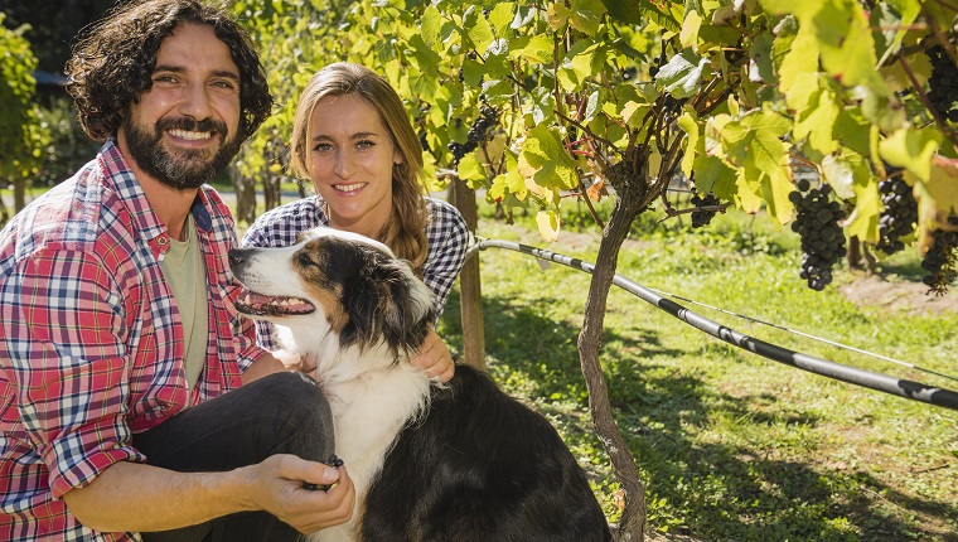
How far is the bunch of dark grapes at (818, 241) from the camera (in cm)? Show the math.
Edge pixels: (808, 181), (816, 291)
Physical size ≈ 9.0 cm
Size in pixels = √((816 − 808)² + (291 − 181)²) = 110 px
Focal length ≈ 960 px
Depth = focal length × physical size / size in pixels = 960 × 9.0 / 110 = 78.5 cm
